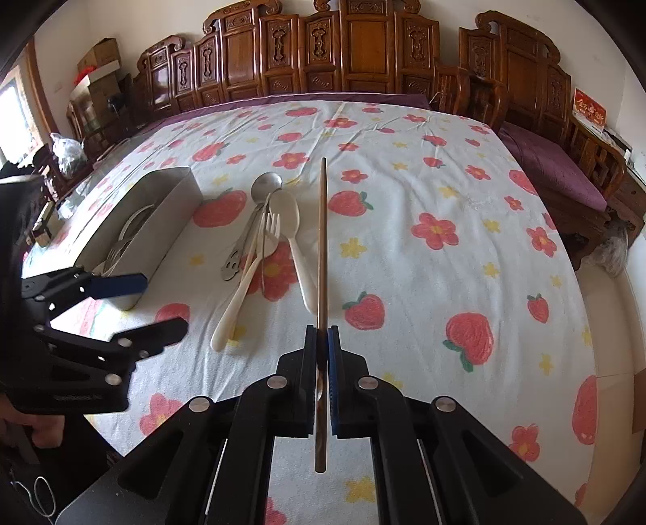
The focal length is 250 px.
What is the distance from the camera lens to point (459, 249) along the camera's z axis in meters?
0.237

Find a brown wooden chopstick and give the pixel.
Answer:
(322, 242)

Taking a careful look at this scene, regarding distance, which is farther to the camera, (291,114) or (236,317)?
(291,114)

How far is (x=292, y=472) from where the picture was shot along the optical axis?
0.439 ft

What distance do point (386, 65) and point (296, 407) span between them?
1.339 meters

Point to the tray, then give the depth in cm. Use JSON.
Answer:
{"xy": [162, 218], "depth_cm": 24.9}

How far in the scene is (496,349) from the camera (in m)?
0.171

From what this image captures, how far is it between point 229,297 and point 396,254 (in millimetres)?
167

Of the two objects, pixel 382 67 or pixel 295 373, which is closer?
pixel 295 373

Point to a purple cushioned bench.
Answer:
(553, 166)

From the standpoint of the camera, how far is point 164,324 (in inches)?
5.01

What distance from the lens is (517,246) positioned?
233mm

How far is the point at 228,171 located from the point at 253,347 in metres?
0.302

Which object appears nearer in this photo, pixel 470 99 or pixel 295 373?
pixel 295 373

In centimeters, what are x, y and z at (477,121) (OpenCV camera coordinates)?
(42.2, -40.8, 48.2)

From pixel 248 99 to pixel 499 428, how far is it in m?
1.541

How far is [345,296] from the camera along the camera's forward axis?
21.6 cm

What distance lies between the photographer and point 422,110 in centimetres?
50.6

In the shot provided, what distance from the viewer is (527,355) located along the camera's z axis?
0.160 meters

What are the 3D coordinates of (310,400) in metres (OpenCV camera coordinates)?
(-0.004, 0.042, 0.074)
